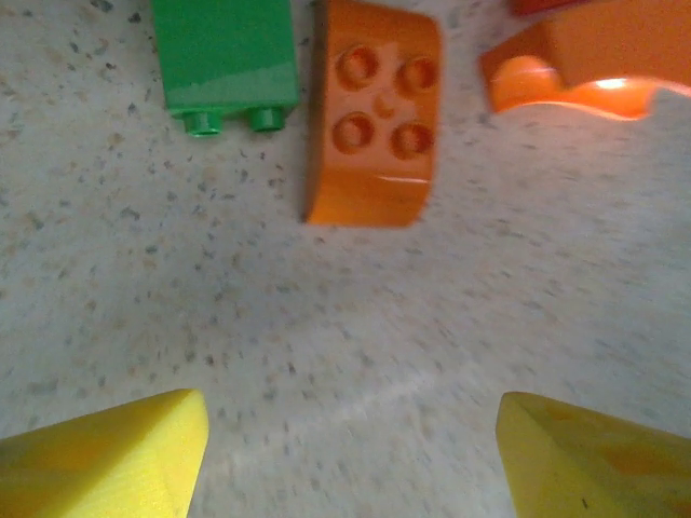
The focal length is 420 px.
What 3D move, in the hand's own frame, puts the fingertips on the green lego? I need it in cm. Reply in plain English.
3.0 cm to the left, 7.2 cm up and 4.2 cm forward in the gripper frame.
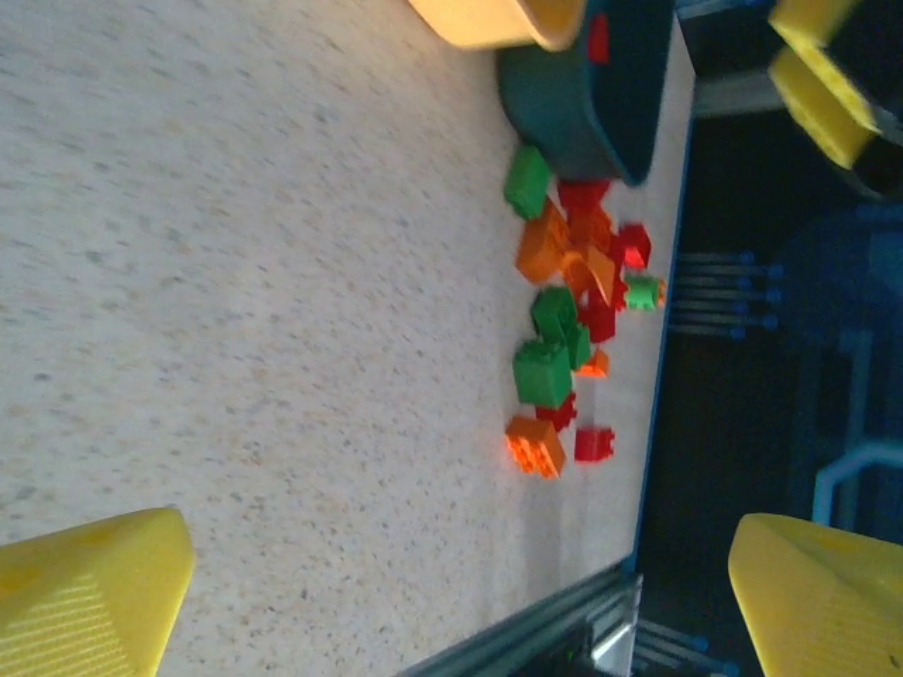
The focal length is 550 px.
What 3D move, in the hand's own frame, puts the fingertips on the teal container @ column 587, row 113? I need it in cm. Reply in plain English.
7.6 cm to the right, 4.3 cm up and 29.0 cm forward in the gripper frame.
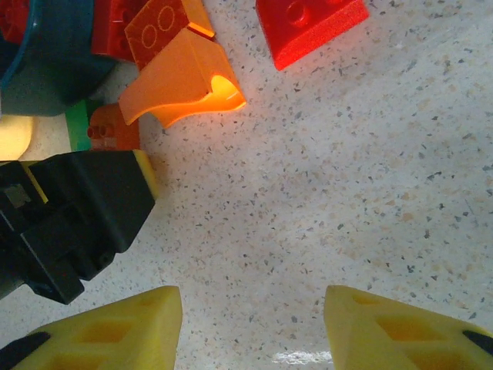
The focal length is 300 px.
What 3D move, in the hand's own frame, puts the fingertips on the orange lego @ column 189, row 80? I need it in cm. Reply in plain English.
3.1 cm to the left, 5.4 cm up and 8.8 cm forward in the gripper frame.
